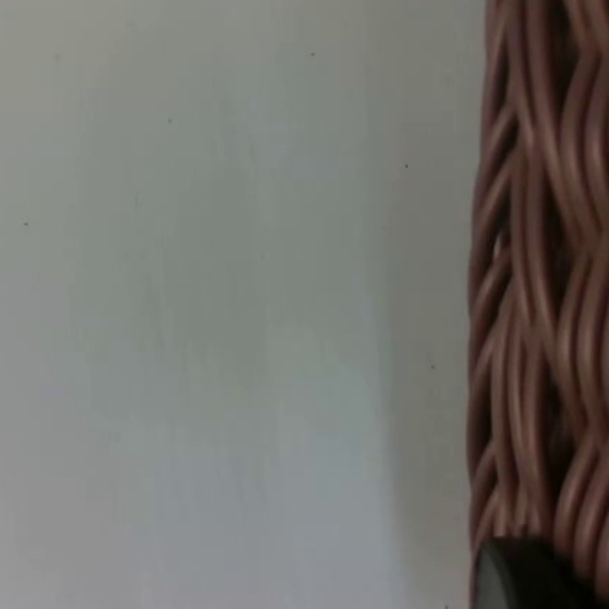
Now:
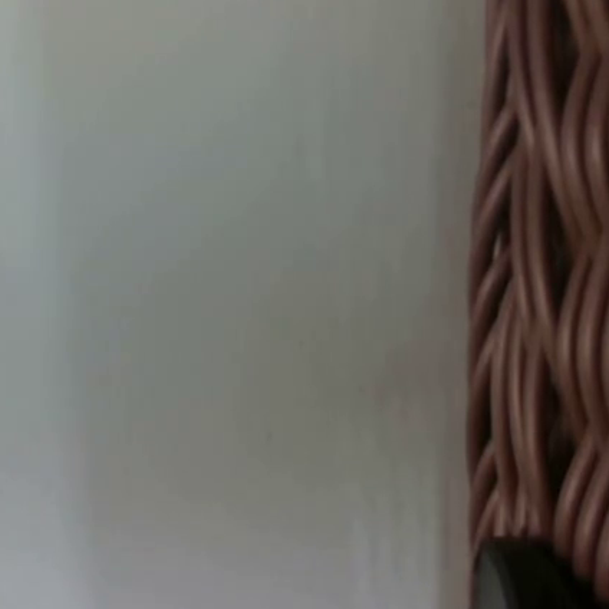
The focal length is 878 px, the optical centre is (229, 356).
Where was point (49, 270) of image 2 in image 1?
out of view
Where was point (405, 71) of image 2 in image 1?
out of view
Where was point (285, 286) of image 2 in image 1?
out of view
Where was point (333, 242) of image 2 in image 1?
out of view
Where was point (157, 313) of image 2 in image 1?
out of view
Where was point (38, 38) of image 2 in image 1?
out of view
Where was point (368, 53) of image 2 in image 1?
out of view
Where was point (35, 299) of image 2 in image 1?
out of view
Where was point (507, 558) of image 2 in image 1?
on the gripper
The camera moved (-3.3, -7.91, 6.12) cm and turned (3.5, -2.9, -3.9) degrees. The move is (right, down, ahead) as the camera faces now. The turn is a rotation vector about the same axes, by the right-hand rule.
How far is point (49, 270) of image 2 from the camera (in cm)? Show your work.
In image 1: out of view, so can't triangulate
Depth by eye ≈ 15.6 cm
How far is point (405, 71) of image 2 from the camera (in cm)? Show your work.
In image 1: out of view, so can't triangulate
Depth by eye ≈ 17.4 cm
